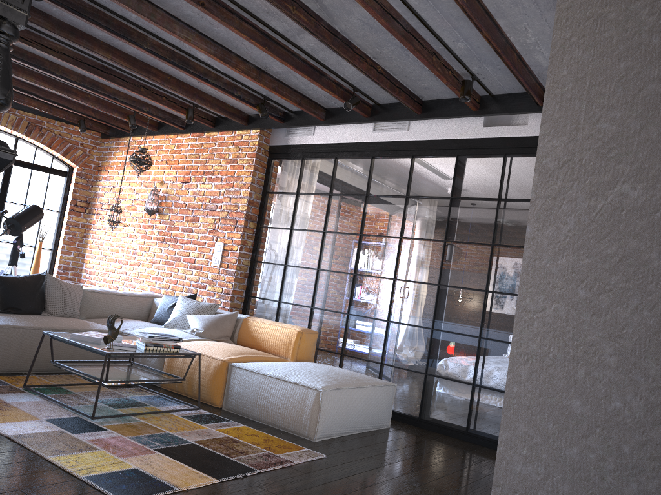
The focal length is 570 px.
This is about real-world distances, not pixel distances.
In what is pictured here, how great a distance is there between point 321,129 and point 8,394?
3.61 metres

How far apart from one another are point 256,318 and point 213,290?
0.97m

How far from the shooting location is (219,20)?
146 inches

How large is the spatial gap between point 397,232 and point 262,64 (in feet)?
6.06

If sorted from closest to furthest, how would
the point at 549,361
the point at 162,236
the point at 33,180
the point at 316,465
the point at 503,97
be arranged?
the point at 549,361, the point at 316,465, the point at 503,97, the point at 162,236, the point at 33,180

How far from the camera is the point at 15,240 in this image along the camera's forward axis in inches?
255

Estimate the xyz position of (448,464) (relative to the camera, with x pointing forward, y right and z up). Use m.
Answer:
(3.71, 0.77, -1.38)

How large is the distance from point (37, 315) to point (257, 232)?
225cm

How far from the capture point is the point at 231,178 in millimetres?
6191

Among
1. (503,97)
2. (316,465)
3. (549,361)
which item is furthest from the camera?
(503,97)

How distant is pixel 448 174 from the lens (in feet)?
16.2

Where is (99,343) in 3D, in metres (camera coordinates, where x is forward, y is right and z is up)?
(3.76, -1.52, -0.61)

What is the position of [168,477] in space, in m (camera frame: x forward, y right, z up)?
(2.65, -0.75, -1.05)

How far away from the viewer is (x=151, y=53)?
14.7ft

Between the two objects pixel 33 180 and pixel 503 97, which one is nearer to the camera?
pixel 503 97

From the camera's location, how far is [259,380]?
406cm

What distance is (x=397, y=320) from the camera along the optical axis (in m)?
5.00

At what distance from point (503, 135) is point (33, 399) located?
3934mm

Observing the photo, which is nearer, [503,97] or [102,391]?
[102,391]

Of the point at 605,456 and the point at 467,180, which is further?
the point at 467,180

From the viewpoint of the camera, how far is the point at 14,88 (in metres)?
6.14

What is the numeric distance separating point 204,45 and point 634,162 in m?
4.14

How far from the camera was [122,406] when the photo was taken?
3827mm
